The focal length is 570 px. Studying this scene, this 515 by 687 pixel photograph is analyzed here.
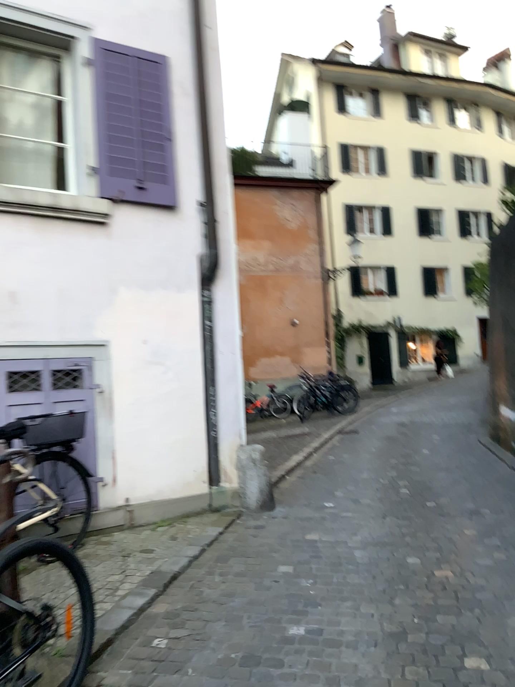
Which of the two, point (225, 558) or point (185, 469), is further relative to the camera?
point (185, 469)

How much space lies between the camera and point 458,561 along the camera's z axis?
3.51 meters

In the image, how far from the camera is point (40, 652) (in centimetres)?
240

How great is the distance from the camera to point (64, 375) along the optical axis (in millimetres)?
4305

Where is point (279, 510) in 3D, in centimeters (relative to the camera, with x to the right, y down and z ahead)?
(18, 142, 468)

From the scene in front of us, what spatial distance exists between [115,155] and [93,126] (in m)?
0.27

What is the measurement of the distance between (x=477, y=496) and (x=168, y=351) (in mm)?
2884

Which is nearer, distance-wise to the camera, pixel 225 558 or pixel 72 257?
pixel 225 558

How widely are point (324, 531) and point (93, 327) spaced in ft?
7.60

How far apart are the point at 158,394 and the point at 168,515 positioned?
37.6 inches

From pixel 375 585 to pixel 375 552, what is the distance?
19.6 inches

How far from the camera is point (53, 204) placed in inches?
171

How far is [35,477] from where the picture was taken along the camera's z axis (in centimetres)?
381

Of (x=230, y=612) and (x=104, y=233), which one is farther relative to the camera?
(x=104, y=233)

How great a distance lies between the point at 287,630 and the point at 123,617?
0.84 m

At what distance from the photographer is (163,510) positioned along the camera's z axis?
4.54m

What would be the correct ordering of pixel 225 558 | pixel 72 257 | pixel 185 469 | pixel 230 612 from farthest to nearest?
pixel 185 469
pixel 72 257
pixel 225 558
pixel 230 612

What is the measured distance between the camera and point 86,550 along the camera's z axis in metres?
3.78

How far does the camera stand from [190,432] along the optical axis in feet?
15.8

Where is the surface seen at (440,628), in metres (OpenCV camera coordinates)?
(0.86, 1.37, 2.69)

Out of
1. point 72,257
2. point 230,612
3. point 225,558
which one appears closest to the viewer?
point 230,612

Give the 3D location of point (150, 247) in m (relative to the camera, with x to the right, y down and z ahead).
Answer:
(-0.89, -0.75, 4.81)

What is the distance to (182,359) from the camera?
4.85 meters
